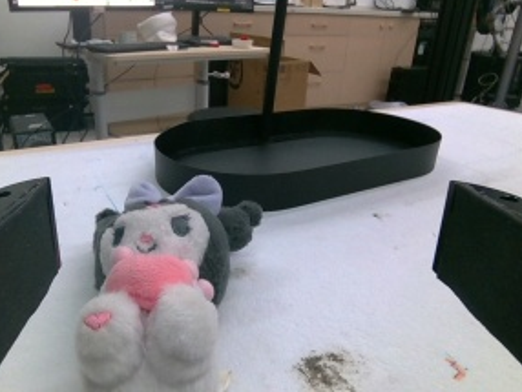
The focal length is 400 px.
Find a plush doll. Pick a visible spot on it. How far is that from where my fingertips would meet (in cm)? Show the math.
Where the fingertips would meet: pixel (240, 199), depth: about 11.4 cm
Plush doll: pixel (167, 241), depth: about 16.0 cm
Ahead = object depth - fingertip depth = 16.0 - 11.4 = 4.6 cm
Right of the fingertips: about -2.6 cm
Down from the fingertips: about 2.0 cm
Distance = sqrt(ahead^2 + right^2 + down^2) = sqrt(4.6^2 + (-2.6)^2 + 2.0^2) = 5.6 cm
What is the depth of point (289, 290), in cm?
21.0
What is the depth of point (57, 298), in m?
0.200
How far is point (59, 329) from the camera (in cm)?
18.2
